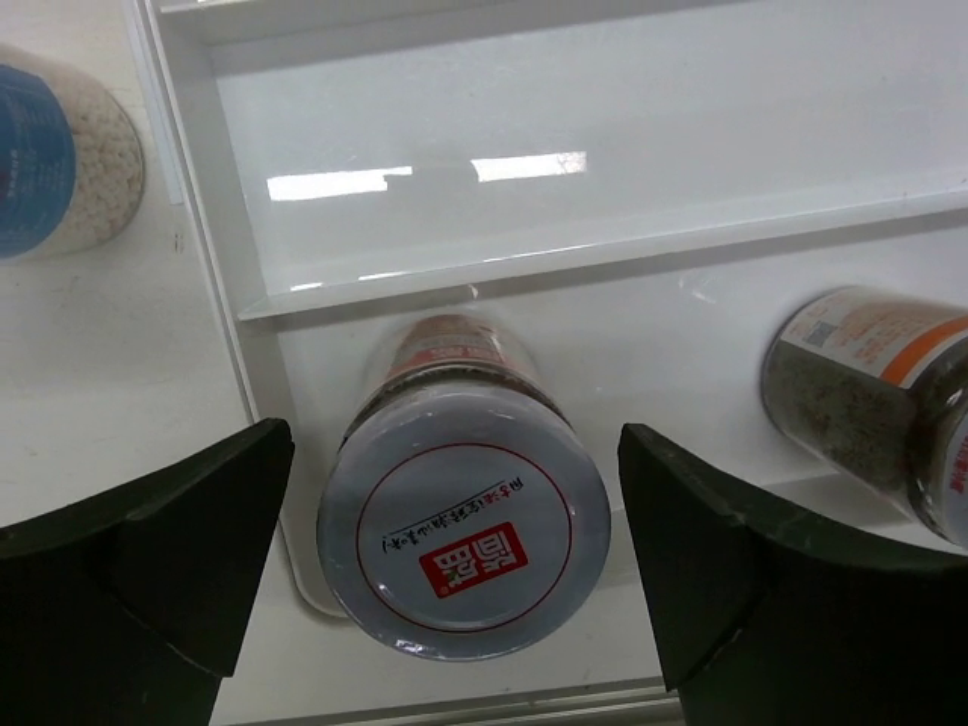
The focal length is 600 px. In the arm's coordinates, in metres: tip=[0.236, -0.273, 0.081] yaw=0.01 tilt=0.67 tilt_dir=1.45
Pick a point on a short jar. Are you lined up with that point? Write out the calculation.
Short jar: at (465, 537)
Where the gripper would land if it went straight down: (451, 435)
Offset right in the picture ≈ 0.001 m
Offset up in the picture ≈ -0.011 m
Picture right, in the arm's axes = (cos(yaw), sin(yaw)) = (cos(0.01), sin(0.01)) = (1.000, 0.010)
Picture up, in the arm's axes = (-sin(yaw), cos(yaw)) = (-0.010, 1.000)
Move = offset right × picture right + offset up × picture up = 0.001 × (1.000, 0.010) + (-0.011) × (-0.010, 1.000) = (0.001, -0.011) m
New position = tip + move = (0.236, -0.273) + (0.001, -0.011) = (0.237, -0.284) m
Distance to move = √(0.001² + (-0.011)²) = 0.011 m
Lined up (within 0.02 m)? 0.011 < 0.02, so yes
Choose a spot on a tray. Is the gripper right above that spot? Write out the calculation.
Tray: at (605, 197)
Where the gripper would land if it went straight down: (451, 435)
Offset right in the picture ≈ 0.056 m
Offset up in the picture ≈ 0.061 m
Picture right, in the arm's axes = (cos(yaw), sin(yaw)) = (cos(0.01), sin(0.01)) = (1.000, 0.010)
Picture up, in the arm's axes = (-sin(yaw), cos(yaw)) = (-0.010, 1.000)
Move = offset right × picture right + offset up × picture up = 0.056 × (1.000, 0.010) + 0.061 × (-0.010, 1.000) = (0.055, 0.062) m
New position = tip + move = (0.236, -0.273) + (0.055, 0.062) = (0.291, -0.211) m
Distance to move = √(0.055² + 0.062²) = 0.083 m
Lined up (within 0.02 m)? 0.083 ≥ 0.02, so no
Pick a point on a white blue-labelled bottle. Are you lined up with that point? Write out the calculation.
White blue-labelled bottle: at (61, 152)
Where the gripper would land if it went straight down: (451, 435)
Offset right in the picture ≈ -0.100 m
Offset up in the picture ≈ 0.072 m
Picture right, in the arm's axes = (cos(yaw), sin(yaw)) = (cos(0.01), sin(0.01)) = (1.000, 0.010)
Picture up, in the arm's axes = (-sin(yaw), cos(yaw)) = (-0.010, 1.000)
Move = offset right × picture right + offset up × picture up = -0.100 × (1.000, 0.010) + 0.072 × (-0.010, 1.000) = (-0.101, 0.071) m
New position = tip + move = (0.236, -0.273) + (-0.101, 0.071) = (0.135, -0.202) m
Distance to move = √((-0.101)² + 0.071²) = 0.123 m
Lined up (within 0.02 m)? 0.123 ≥ 0.02, so no
